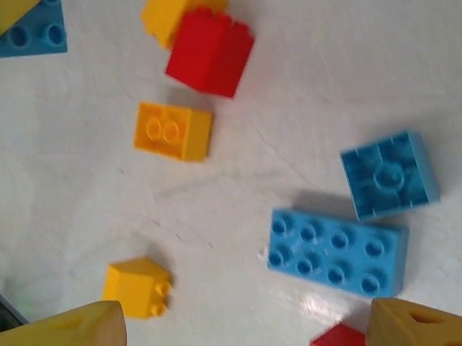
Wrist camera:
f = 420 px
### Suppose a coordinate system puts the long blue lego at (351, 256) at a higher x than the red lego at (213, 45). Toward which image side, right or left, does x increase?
right

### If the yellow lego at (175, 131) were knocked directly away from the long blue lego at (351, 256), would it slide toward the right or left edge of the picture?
left

